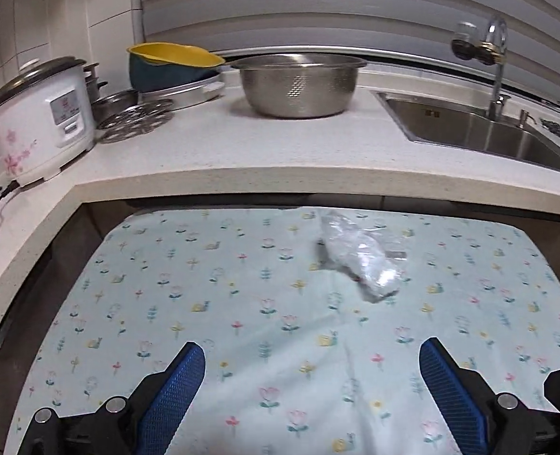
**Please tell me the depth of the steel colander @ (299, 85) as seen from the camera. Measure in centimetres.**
48.6 centimetres.

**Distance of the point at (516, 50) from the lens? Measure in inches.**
24.9 inches.

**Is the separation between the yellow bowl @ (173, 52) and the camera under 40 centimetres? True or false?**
false

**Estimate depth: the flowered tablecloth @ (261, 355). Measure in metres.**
0.243 metres.

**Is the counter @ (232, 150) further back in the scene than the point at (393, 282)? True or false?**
true

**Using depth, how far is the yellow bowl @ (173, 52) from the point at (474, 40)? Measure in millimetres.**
approx 803 millimetres

